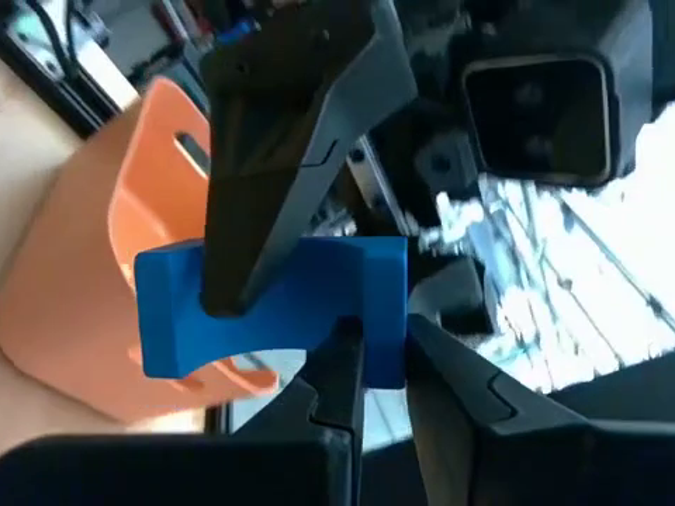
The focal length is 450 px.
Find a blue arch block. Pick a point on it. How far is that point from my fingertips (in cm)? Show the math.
Where the fingertips would meet: pixel (375, 332), depth ≈ 10.9 cm
Blue arch block: pixel (343, 274), depth ≈ 11.6 cm
Ahead = object depth - fingertip depth = 11.6 - 10.9 = 0.7 cm
Right of the fingertips ≈ -0.7 cm
Down from the fingertips ≈ -1.3 cm
Distance = √(ahead² + right² + down²) = √(0.7² + (-0.7)² + (-1.3)²) = 1.6 cm
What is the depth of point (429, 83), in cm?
15.7
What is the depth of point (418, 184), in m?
0.169
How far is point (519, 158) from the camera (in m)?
0.159
